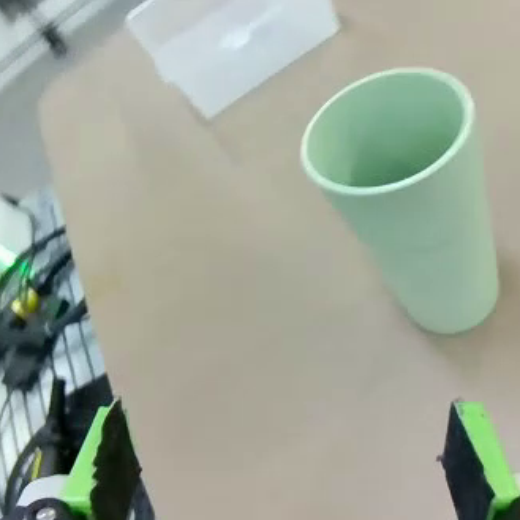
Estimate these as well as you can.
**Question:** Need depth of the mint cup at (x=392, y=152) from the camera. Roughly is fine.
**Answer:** 33 centimetres, roughly.

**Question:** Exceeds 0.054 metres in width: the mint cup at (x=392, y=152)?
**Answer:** Yes

